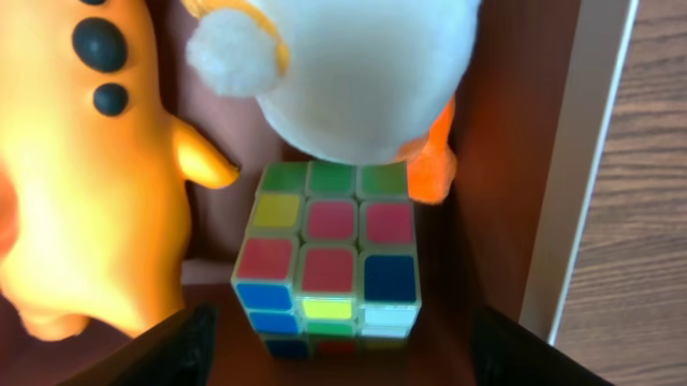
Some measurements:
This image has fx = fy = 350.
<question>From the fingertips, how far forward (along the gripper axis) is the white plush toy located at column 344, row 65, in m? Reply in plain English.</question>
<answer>Only counting the approach direction, the white plush toy located at column 344, row 65 is forward of the fingertip plane by 0.023 meters.</answer>
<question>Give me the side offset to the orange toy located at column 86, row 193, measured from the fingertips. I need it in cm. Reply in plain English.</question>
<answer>The side offset from the fingertips to the orange toy located at column 86, row 193 works out to 8.3 centimeters to the left.</answer>
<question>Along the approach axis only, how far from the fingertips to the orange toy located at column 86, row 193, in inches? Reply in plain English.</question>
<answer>The orange toy located at column 86, row 193 lies ahead of the gripper tips, along the gripper axis, by 1.2 inches.</answer>
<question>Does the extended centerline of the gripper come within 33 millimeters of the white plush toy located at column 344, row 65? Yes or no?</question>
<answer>No</answer>
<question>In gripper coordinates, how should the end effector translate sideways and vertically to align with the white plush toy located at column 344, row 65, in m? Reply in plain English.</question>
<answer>The in-plane displacement from the gripper axis to the white plush toy located at column 344, row 65 amounts to 0.001 meters to the right and 0.063 meters up.</answer>
